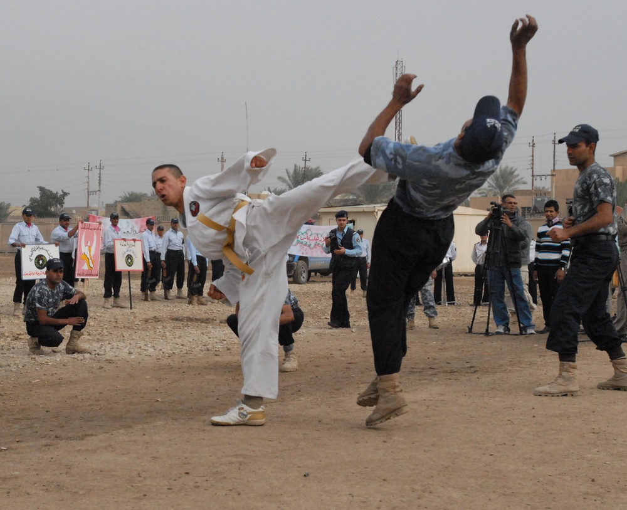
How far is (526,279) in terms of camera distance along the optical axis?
15.6 m

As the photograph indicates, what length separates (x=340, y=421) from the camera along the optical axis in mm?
5145

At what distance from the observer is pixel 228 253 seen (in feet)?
16.8

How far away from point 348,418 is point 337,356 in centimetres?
417

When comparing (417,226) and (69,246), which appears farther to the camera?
(69,246)

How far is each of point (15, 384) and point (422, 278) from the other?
4.72 metres

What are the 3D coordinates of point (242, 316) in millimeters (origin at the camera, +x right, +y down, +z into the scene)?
(-479, 417, 5188)

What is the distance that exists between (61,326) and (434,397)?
5.55 meters

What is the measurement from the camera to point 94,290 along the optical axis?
21.6 meters

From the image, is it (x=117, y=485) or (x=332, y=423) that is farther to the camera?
(x=332, y=423)

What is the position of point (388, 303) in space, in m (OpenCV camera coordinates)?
(0.48, 0.31, 4.88)

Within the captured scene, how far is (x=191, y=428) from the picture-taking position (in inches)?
196

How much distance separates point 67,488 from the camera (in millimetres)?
3729

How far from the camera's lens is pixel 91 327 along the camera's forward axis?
12781 mm

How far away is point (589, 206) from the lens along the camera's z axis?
6145 millimetres

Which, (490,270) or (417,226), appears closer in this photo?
(417,226)

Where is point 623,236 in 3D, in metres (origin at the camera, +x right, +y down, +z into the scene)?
(4.24, -0.26, 10.45)

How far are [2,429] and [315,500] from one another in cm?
296

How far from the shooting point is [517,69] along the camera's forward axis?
4770 mm

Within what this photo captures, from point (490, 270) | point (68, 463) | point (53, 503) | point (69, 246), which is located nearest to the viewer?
point (53, 503)

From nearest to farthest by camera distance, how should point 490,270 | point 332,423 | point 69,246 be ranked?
point 332,423 → point 490,270 → point 69,246

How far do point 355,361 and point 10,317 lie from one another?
327 inches

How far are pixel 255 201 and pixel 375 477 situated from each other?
2.18 m
